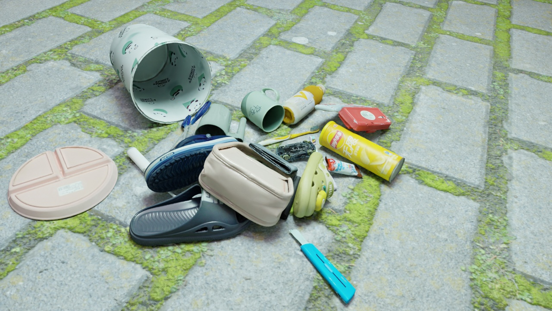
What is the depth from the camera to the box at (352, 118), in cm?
110.6
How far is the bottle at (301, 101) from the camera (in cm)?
116.5
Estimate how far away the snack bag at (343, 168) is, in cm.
98.0
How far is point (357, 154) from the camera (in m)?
0.975
